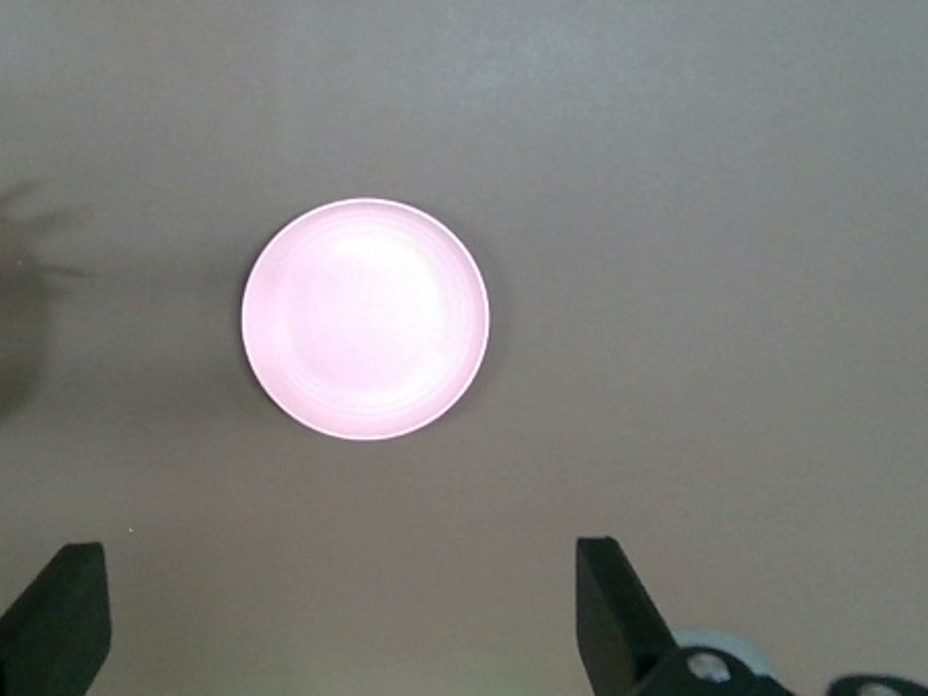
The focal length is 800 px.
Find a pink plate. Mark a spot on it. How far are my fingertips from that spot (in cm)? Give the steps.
Where the fingertips would meet: pixel (342, 555), depth ≈ 16.4 cm
Pink plate: pixel (368, 319), depth ≈ 64.9 cm
Ahead = object depth − fingertip depth = 64.9 − 16.4 = 48.5 cm
Right of the fingertips ≈ -1.0 cm
Down from the fingertips ≈ -1.6 cm
Distance = √(ahead² + right² + down²) = √(48.5² + (-1.0)² + (-1.6)²) = 48.5 cm
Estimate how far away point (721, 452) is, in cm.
68.4
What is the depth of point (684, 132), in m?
0.64
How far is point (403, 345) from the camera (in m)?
0.65
